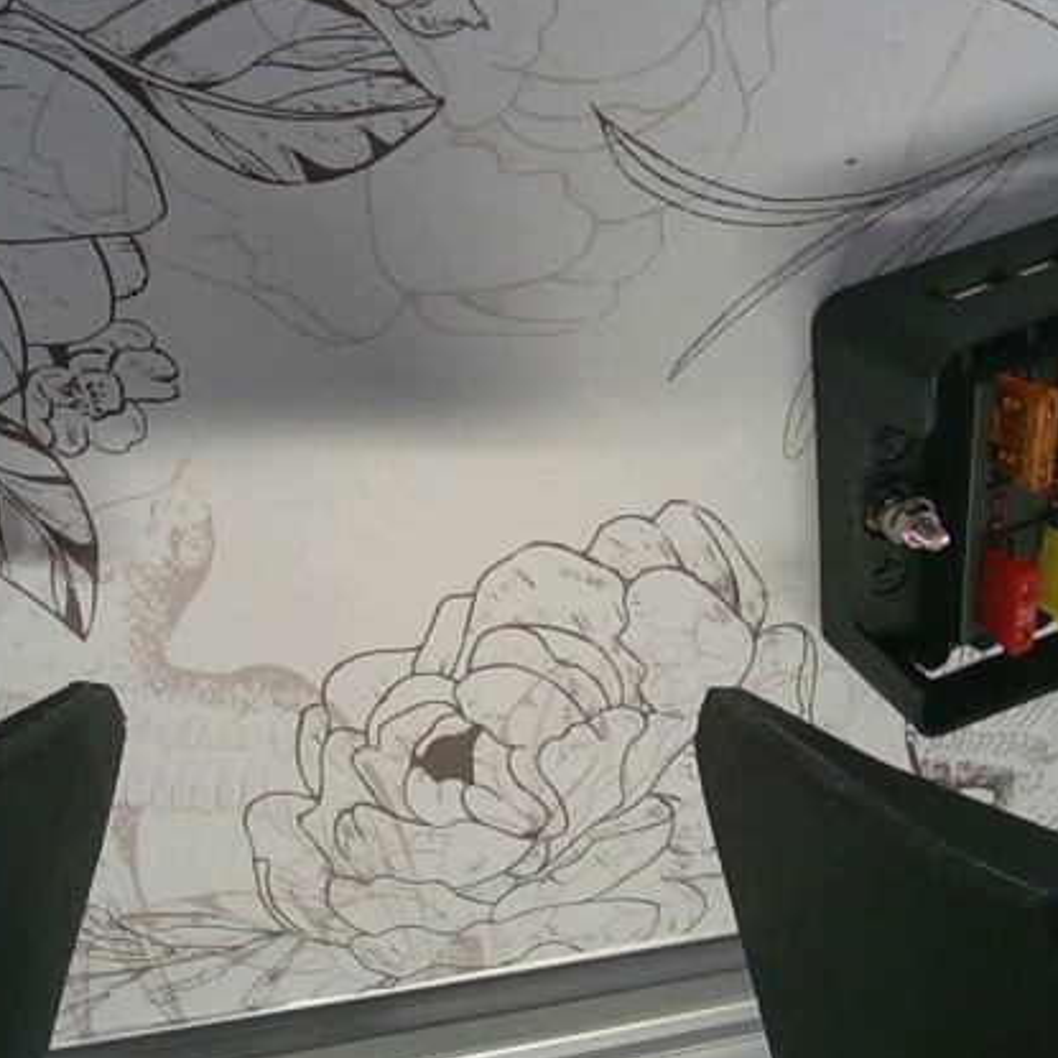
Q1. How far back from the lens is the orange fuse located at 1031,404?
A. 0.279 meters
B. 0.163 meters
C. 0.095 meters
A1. B

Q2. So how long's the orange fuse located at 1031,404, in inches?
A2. 0.7 inches.

